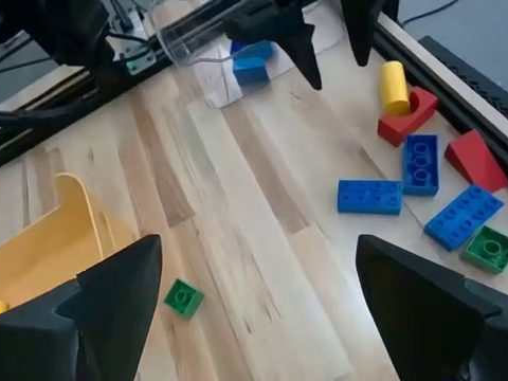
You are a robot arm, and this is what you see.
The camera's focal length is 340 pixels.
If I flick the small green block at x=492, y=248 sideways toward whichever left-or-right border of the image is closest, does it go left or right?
right

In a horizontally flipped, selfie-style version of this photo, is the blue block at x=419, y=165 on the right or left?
left

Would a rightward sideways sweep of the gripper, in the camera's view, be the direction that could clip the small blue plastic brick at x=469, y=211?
yes

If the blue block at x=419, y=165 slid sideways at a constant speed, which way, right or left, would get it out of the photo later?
left

